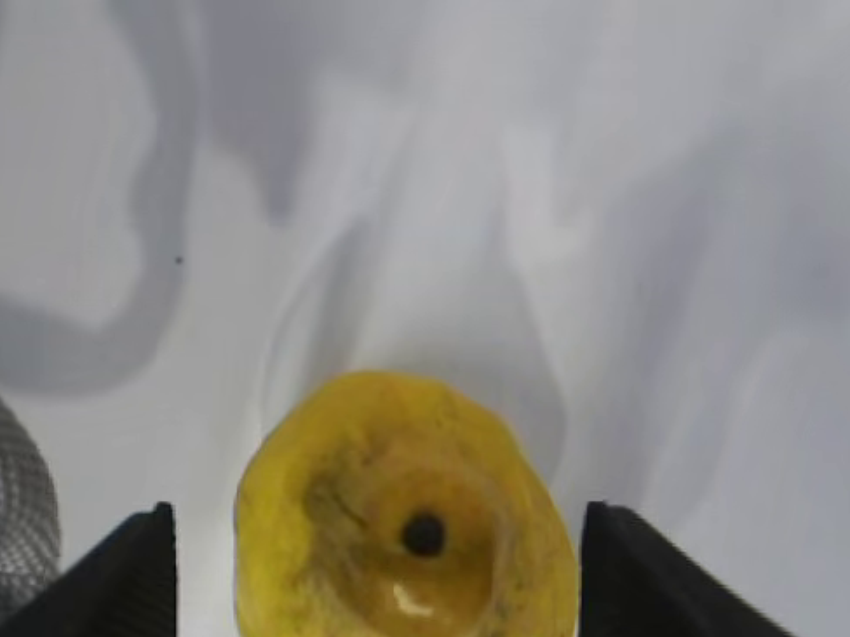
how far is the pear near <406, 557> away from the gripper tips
1.1 cm
